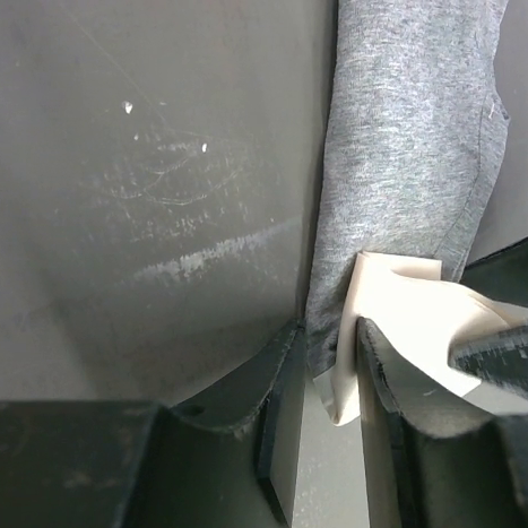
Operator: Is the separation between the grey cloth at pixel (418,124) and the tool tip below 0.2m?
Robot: yes
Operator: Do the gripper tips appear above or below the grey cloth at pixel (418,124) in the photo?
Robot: below
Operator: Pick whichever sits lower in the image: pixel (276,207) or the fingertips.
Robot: the fingertips
